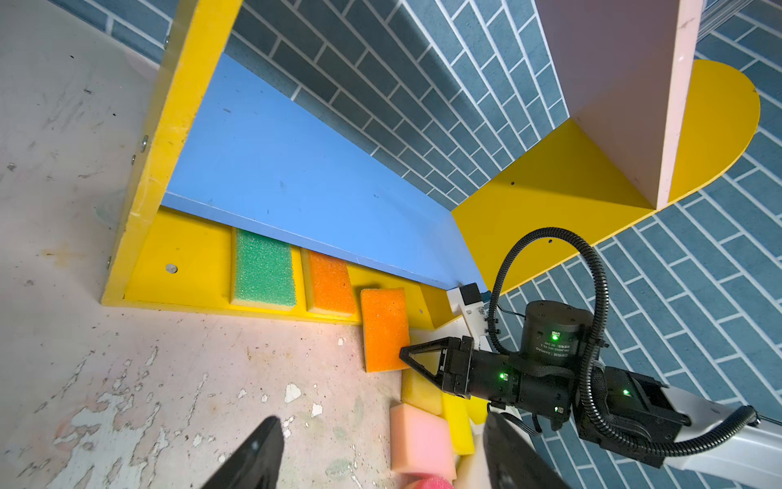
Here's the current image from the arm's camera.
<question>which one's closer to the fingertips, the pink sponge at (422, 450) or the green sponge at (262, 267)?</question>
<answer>green sponge</answer>
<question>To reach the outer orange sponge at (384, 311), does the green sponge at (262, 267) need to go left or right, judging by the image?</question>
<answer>right</answer>
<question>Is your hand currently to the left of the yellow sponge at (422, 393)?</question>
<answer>Yep</answer>
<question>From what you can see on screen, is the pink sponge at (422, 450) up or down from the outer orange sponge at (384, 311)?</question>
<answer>down</answer>
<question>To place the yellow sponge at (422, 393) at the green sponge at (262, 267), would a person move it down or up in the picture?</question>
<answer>up</answer>
